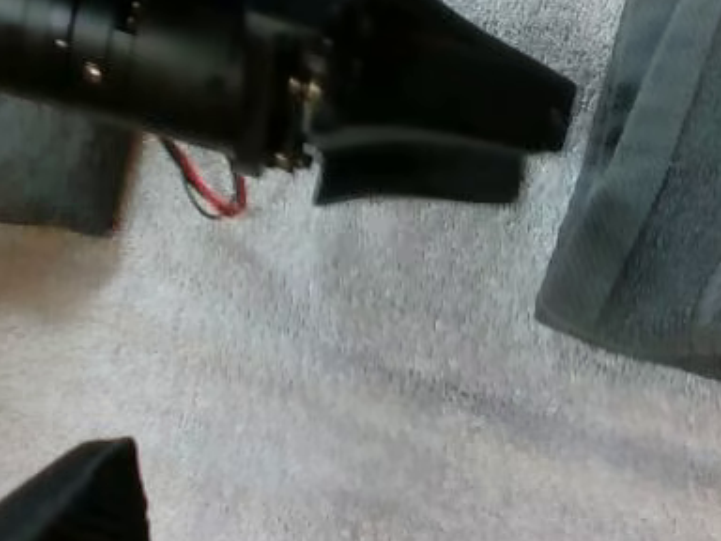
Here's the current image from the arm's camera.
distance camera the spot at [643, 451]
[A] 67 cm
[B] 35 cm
B
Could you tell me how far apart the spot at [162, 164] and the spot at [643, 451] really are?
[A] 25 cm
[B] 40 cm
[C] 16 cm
A
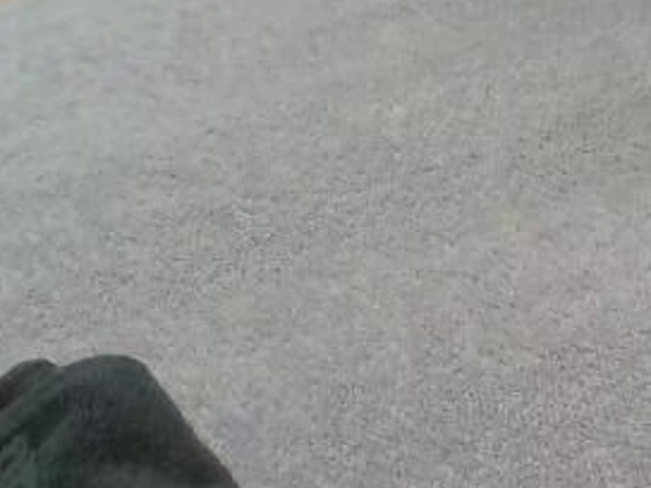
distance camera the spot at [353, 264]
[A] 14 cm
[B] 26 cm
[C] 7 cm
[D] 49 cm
D
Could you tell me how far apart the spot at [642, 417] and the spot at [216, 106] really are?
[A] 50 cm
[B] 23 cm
B
